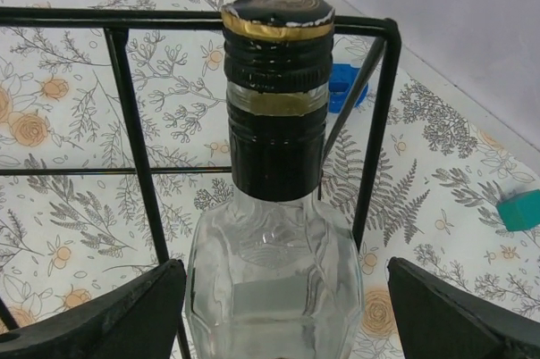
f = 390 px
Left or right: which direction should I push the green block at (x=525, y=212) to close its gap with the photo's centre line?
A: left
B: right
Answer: A
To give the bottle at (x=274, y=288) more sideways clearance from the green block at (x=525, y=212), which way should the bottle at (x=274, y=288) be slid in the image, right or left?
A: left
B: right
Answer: A
